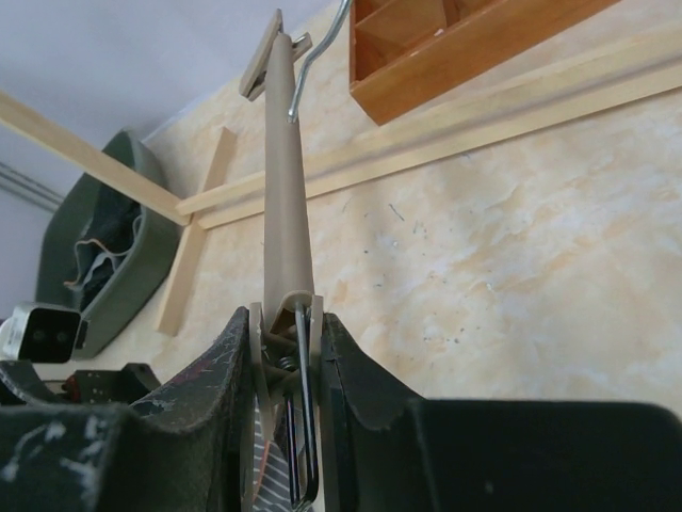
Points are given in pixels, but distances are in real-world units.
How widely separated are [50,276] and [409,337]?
613 millimetres

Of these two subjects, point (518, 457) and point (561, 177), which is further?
point (561, 177)

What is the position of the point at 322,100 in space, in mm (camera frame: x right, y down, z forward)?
(-21, -170, 506)

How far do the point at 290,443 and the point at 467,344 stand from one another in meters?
0.19

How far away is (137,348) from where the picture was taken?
1.707 feet

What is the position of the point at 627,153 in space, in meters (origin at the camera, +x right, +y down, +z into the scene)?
(0.166, -0.060, 0.280)

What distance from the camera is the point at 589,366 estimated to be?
24.3cm

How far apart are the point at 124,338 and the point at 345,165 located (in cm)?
35.6

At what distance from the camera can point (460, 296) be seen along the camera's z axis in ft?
1.00

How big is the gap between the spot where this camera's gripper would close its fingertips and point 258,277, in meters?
0.30

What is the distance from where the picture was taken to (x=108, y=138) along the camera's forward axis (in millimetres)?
800

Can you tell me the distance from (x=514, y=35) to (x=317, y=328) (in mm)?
313

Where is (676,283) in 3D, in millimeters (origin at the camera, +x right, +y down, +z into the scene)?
(164, 13, 237)

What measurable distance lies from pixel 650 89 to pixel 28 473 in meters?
0.34

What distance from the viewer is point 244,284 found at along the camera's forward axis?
0.45 metres

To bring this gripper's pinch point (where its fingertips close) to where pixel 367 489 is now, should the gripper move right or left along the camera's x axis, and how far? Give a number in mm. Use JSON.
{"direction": "right", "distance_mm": 18}

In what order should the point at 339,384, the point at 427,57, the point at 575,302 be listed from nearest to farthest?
the point at 339,384
the point at 575,302
the point at 427,57

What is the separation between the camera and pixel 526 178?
0.31 meters

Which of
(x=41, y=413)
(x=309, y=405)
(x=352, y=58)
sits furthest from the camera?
(x=352, y=58)

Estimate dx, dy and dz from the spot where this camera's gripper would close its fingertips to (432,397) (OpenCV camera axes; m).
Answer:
(0.070, 0.065, 0.138)

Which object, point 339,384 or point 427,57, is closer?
point 339,384

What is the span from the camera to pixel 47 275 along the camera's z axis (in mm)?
672

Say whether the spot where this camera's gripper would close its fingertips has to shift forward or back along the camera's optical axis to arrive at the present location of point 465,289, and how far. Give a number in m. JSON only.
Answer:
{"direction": "forward", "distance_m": 0.156}

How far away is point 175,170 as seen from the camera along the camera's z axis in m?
0.67

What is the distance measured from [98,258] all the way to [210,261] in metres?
0.22

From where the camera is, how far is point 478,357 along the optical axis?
0.28 metres
